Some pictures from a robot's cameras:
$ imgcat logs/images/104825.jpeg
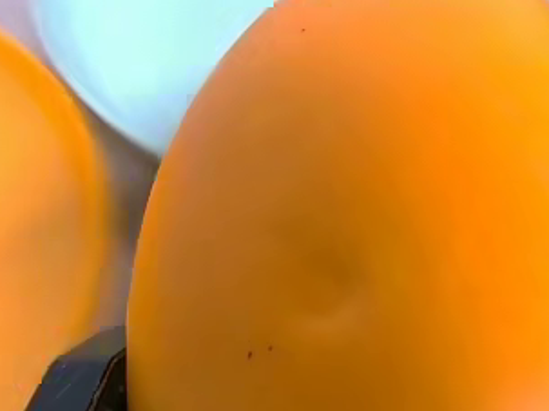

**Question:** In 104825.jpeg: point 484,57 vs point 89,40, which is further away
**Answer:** point 89,40

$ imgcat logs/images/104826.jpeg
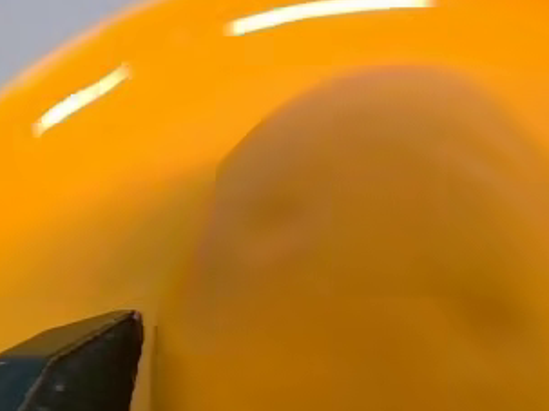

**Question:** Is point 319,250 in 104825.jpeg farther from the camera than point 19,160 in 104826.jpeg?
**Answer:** no

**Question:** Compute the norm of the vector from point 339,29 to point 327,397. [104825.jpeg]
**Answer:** 37 mm

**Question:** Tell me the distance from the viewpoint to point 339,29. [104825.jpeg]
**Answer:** 73 mm

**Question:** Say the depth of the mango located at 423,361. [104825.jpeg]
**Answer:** 57 mm

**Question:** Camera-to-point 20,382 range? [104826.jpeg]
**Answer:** 72 mm

